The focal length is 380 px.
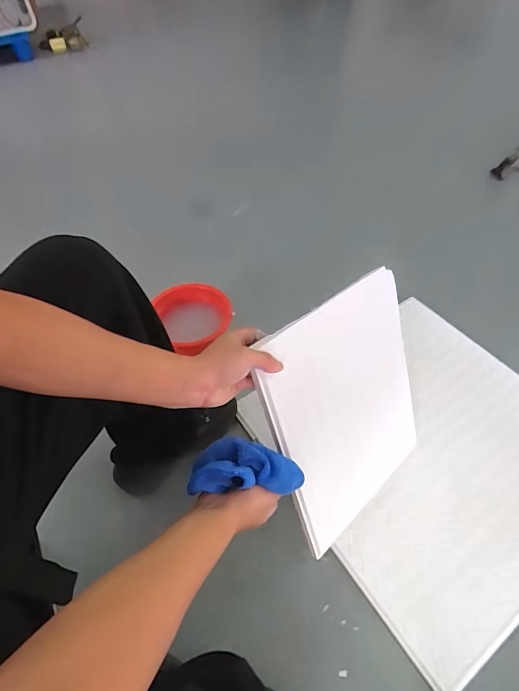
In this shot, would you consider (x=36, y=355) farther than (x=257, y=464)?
No

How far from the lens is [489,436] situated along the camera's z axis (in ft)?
2.543

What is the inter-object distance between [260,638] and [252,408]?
411 millimetres

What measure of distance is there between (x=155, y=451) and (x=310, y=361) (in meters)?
0.351

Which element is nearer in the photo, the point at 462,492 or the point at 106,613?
the point at 106,613

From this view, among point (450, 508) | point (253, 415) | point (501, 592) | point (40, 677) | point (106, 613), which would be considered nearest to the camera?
point (40, 677)

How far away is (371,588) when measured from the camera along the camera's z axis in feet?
2.062

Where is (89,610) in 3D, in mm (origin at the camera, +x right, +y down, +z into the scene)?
(-130, 203, 289)

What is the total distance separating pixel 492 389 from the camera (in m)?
0.834

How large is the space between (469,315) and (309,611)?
196.7cm

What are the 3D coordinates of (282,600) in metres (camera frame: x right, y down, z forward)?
(0.039, 0.426, 0.631)

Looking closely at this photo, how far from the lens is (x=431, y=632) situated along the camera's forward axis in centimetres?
58.4

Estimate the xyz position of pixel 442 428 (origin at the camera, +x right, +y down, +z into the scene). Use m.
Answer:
(0.385, 0.174, 0.793)

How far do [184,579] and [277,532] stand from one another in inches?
14.97

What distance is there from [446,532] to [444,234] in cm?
160.9

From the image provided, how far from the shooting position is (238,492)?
1.470 ft

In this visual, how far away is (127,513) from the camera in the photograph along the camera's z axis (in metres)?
0.709

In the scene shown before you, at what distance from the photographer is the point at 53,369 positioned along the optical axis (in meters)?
0.363

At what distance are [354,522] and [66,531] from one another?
0.505 metres

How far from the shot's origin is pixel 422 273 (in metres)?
2.006

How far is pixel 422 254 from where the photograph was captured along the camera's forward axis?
1946 millimetres

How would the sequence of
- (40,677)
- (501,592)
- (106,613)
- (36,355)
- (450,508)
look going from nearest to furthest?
(40,677), (106,613), (36,355), (501,592), (450,508)

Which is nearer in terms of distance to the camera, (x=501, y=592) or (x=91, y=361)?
(x=91, y=361)
